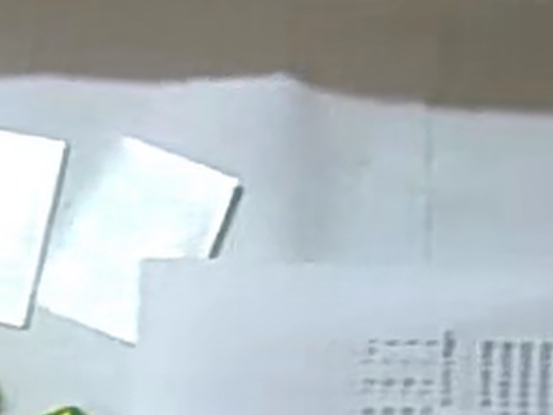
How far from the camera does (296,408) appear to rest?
0.806ft

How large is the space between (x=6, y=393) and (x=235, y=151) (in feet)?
0.206

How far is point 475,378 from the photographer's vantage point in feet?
0.829

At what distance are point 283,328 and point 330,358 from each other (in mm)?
10

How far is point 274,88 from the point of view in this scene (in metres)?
0.261

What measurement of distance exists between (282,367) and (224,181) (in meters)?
0.037

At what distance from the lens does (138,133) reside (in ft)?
0.839

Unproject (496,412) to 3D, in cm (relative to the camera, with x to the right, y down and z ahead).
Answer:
(4.1, 3.8, 25.4)

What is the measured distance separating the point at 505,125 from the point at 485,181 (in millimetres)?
12

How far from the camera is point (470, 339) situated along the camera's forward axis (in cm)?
25.2

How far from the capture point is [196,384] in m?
0.242

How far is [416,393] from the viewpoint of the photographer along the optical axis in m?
0.250

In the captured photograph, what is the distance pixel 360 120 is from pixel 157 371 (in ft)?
0.209

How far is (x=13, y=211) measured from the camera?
255 mm

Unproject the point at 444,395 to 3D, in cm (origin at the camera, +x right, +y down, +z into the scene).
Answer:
(3.1, 3.5, 25.1)

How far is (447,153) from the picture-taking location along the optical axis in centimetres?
26.4

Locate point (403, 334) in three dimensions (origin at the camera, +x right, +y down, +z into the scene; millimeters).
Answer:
(23, 23, 250)

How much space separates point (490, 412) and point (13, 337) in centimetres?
9.0
